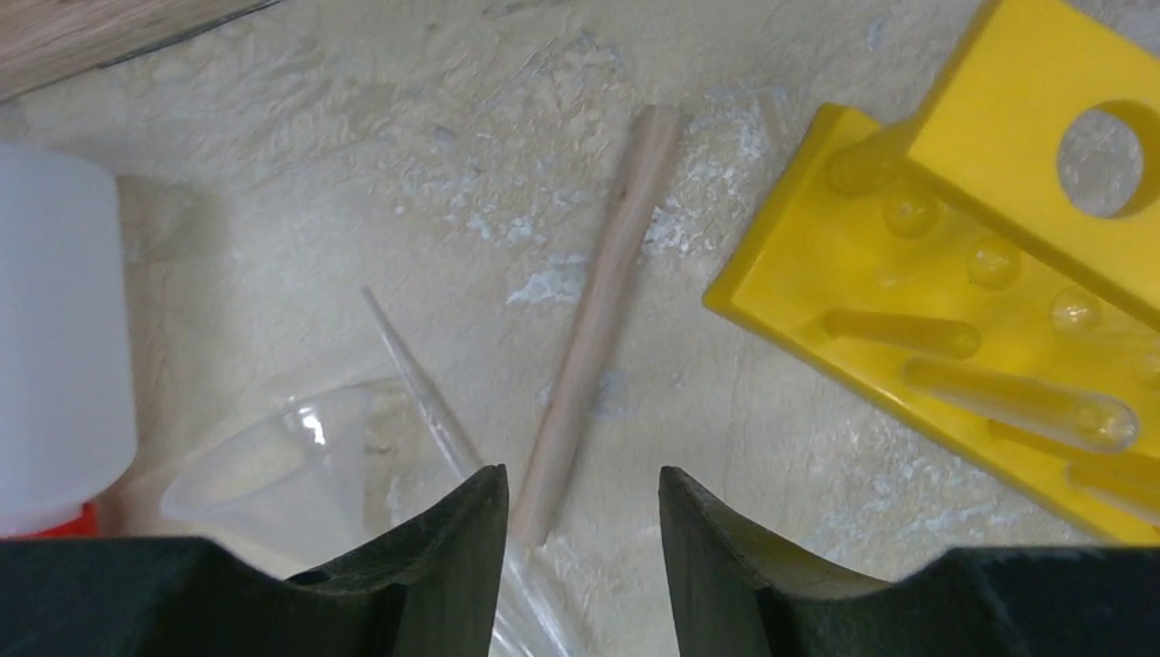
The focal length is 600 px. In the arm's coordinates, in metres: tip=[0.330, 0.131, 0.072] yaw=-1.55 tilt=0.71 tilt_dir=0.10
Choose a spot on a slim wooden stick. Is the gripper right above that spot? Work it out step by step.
Slim wooden stick: pixel (603, 322)
Where the gripper would land: (593, 433)
Gap right in the picture ≈ 0.004 m
Gap up in the picture ≈ 0.039 m
Picture right, in the arm's axes = (cos(yaw), sin(yaw)) = (cos(-1.55), sin(-1.55)) = (0.021, -1.000)
Picture up, in the arm's axes = (-sin(yaw), cos(yaw)) = (1.000, 0.021)
Move = gap right × picture right + gap up × picture up = 0.004 × (0.021, -1.000) + 0.039 × (1.000, 0.021) = (0.039, -0.003) m
Target = tip + move = (0.330, 0.131) + (0.039, -0.003) = (0.369, 0.128) m
Distance to move = √(0.039² + (-0.003)²) = 0.039 m
Lined up (within 0.02 m)? 0.039 ≥ 0.02, so no
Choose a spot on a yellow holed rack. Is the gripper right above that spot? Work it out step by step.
Yellow holed rack: pixel (985, 274)
Where the gripper would land: (593, 433)
Gap right in the picture ≈ 0.126 m
Gap up in the picture ≈ 0.053 m
Picture right, in the arm's axes = (cos(yaw), sin(yaw)) = (cos(-1.55), sin(-1.55)) = (0.021, -1.000)
Picture up, in the arm's axes = (-sin(yaw), cos(yaw)) = (1.000, 0.021)
Move = gap right × picture right + gap up × picture up = 0.126 × (0.021, -1.000) + 0.053 × (1.000, 0.021) = (0.056, -0.125) m
Target = tip + move = (0.330, 0.131) + (0.056, -0.125) = (0.386, 0.006) m
Distance to move = √(0.056² + (-0.125)²) = 0.137 m
Lined up (within 0.02 m)? 0.137 ≥ 0.02, so no
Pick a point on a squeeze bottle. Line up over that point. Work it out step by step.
Squeeze bottle: pixel (55, 330)
Where the gripper would land: (593, 433)
Gap right in the picture ≈ -0.158 m
Gap up in the picture ≈ 0.038 m
Picture right, in the arm's axes = (cos(yaw), sin(yaw)) = (cos(-1.55), sin(-1.55)) = (0.021, -1.000)
Picture up, in the arm's axes = (-sin(yaw), cos(yaw)) = (1.000, 0.021)
Move = gap right × picture right + gap up × picture up = -0.158 × (0.021, -1.000) + 0.038 × (1.000, 0.021) = (0.035, 0.159) m
Target = tip + move = (0.330, 0.131) + (0.035, 0.159) = (0.365, 0.290) m
Distance to move = √(0.035² + 0.159²) = 0.163 m
Lined up already (within 0.02 m)? 0.163 ≥ 0.02, so no
